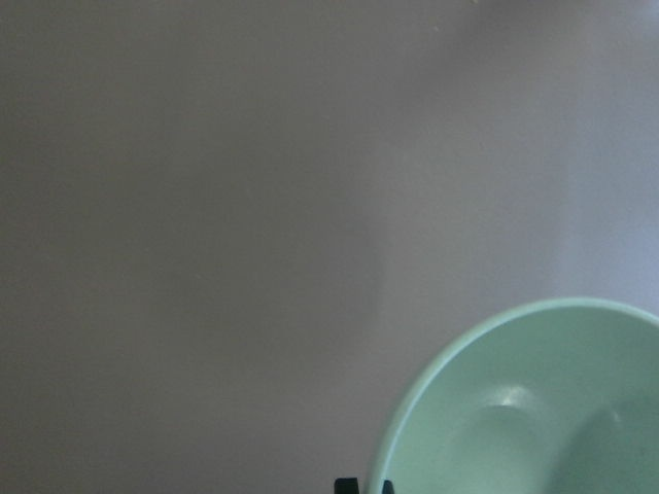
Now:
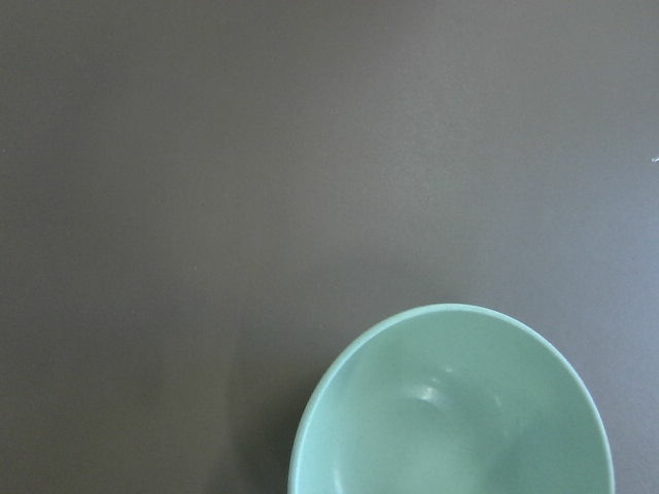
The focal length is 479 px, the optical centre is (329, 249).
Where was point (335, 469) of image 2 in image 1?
out of view
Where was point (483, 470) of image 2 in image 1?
out of view
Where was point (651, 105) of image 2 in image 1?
out of view
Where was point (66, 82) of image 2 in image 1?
[293, 248]
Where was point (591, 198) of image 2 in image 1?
out of view
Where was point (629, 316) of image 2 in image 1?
out of view
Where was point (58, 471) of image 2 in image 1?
out of view
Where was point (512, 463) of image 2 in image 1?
out of view
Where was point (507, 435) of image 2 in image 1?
out of view
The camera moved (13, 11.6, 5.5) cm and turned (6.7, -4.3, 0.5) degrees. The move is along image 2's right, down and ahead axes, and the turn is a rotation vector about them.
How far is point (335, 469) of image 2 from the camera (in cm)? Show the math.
In image 1: out of view, so can't triangulate
Estimated depth ≈ 21.8 cm
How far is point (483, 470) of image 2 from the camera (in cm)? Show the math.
In image 1: out of view, so can't triangulate
Estimated depth ≈ 23.2 cm
